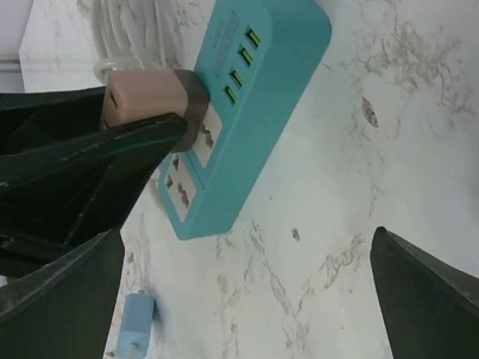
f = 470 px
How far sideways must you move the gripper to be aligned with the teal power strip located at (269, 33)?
Right by 9 millimeters.

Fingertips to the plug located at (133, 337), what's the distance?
296 millimeters.

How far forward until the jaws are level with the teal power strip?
86 millimeters.

